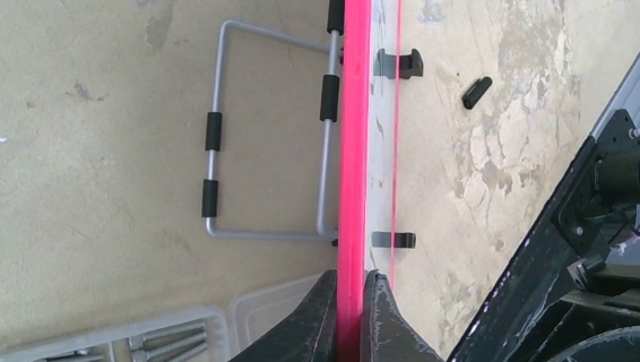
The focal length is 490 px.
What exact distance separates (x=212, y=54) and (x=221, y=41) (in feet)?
0.04

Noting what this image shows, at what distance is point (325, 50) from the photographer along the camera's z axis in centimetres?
39.9

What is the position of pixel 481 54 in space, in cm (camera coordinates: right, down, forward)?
(16.4, -12.8, 48.2)

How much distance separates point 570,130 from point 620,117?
0.10 metres

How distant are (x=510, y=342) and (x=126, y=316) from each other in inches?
14.56

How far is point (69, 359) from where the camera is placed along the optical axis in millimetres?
303

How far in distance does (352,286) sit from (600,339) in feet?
0.44

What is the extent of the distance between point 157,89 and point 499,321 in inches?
15.11

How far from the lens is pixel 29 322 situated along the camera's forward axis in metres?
0.30

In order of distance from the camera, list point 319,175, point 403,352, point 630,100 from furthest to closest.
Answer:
point 630,100
point 319,175
point 403,352

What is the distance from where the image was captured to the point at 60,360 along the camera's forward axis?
0.988 feet

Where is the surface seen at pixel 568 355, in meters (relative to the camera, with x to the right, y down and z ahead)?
(0.106, 0.075, 0.193)

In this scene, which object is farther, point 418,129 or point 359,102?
point 418,129

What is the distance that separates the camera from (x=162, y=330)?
0.33 metres

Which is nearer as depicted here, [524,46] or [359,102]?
[359,102]

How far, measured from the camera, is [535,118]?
51.8 centimetres

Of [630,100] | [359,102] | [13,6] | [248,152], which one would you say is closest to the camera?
[359,102]

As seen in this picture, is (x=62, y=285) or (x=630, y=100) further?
(x=630, y=100)

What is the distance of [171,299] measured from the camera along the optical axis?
0.34 metres

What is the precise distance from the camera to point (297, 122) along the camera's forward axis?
0.39m

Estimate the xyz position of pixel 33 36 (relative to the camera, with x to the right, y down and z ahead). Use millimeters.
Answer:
(-167, -85, 311)

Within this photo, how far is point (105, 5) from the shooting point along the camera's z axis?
1.081 ft

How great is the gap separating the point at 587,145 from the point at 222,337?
47.1 centimetres
